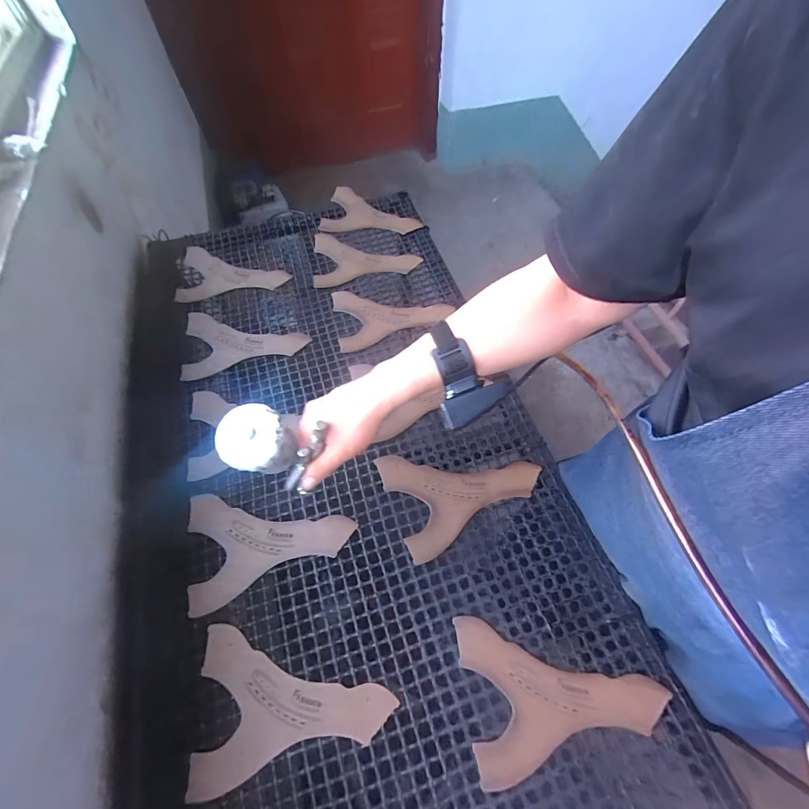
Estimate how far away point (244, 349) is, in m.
0.699
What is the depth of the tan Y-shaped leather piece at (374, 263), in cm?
80.6
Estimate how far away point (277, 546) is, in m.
0.526
